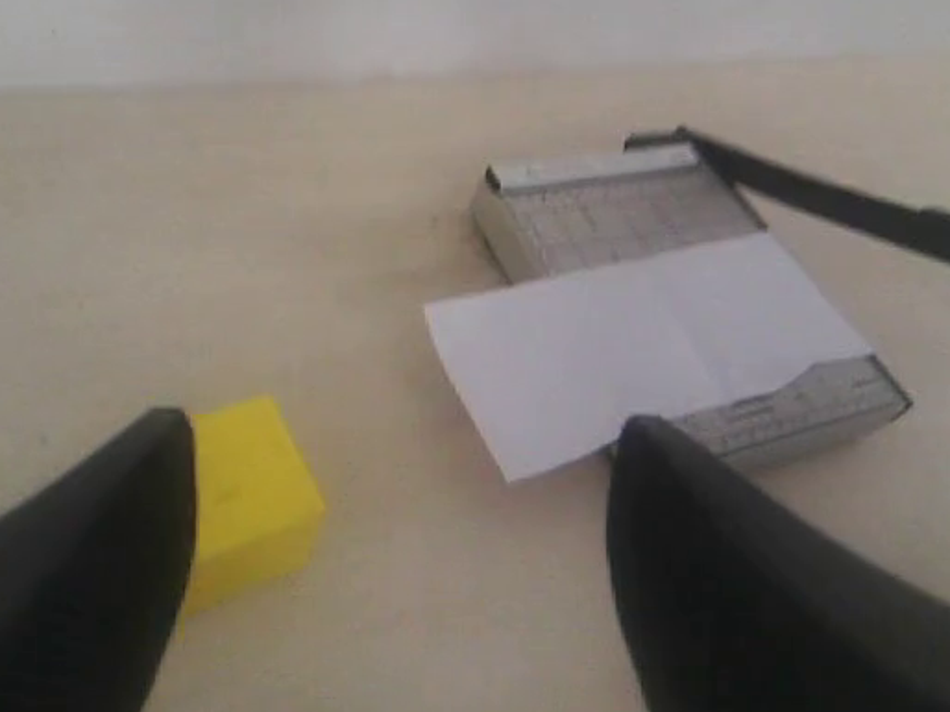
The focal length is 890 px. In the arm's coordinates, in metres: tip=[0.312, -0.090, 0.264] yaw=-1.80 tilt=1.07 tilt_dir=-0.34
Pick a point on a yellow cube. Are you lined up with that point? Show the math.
Yellow cube: pixel (259, 503)
Spot straight below the gripper: below the image
Gap right in the image: about -0.003 m
Gap up in the image: about 0.107 m
Image right, in the arm's axes = (cos(yaw), sin(yaw)) = (cos(-1.80), sin(-1.80)) = (-0.227, -0.974)
Image up, in the arm's axes = (-sin(yaw), cos(yaw)) = (0.974, -0.227)
Move = gap right * image right + gap up * image up = -0.003 * (-0.227, -0.974) + 0.107 * (0.974, -0.227) = (0.105, -0.021) m
Target = tip + move = (0.312, -0.090) + (0.105, -0.021) = (0.417, -0.111) m
Length of the move = sqrt(0.105^2 + (-0.021)^2) = 0.107 m
Lined up (within 0.02 m)? 0.107 >= 0.02, so no
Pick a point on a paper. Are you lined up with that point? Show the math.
Paper: pixel (710, 324)
Spot straight below the gripper: below the image
Gap right in the image: about 0.249 m
Gap up in the image: about 0.263 m
Image right, in the arm's axes = (cos(yaw), sin(yaw)) = (cos(-1.80), sin(-1.80)) = (-0.227, -0.974)
Image up, in the arm's axes = (-sin(yaw), cos(yaw)) = (0.974, -0.227)
Move = gap right * image right + gap up * image up = 0.249 * (-0.227, -0.974) + 0.263 * (0.974, -0.227) = (0.200, -0.302) m
Target = tip + move = (0.312, -0.090) + (0.200, -0.302) = (0.512, -0.392) m
Length of the move = sqrt(0.200^2 + (-0.302)^2) = 0.362 m
Lined up (within 0.02 m)? 0.362 >= 0.02, so no
